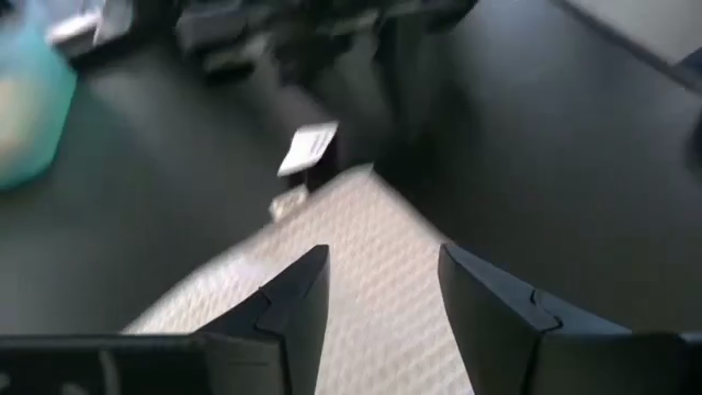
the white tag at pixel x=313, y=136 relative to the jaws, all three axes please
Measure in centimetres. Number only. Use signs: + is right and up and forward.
-4.3, 0.8, 18.0
